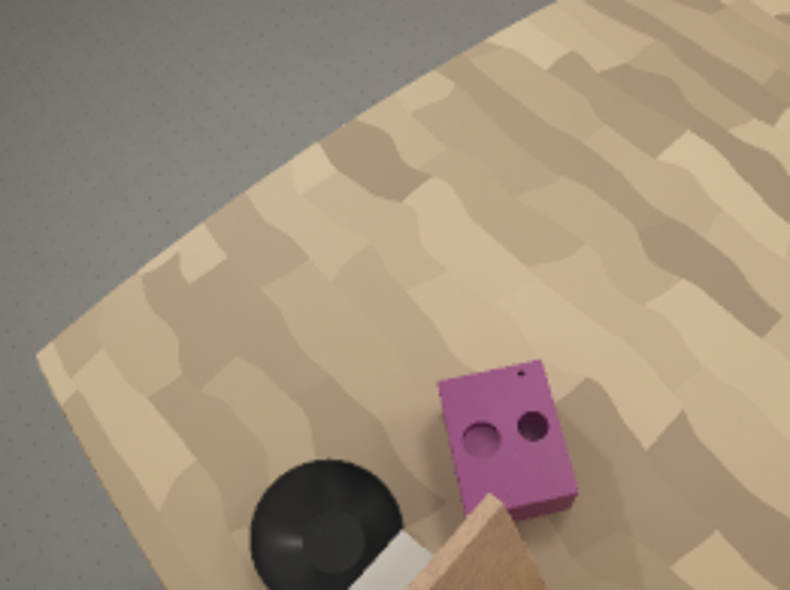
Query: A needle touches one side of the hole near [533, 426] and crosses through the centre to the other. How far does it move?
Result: ~20 mm
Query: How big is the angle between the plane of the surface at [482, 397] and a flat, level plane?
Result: ~0 deg
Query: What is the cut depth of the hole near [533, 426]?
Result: ~21 mm
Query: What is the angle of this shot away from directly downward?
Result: ~31 deg
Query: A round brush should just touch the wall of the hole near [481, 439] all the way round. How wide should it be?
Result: ~25 mm
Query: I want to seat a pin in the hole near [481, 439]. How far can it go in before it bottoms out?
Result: ~9 mm
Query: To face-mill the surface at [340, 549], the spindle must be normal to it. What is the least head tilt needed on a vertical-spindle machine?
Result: ~1 deg
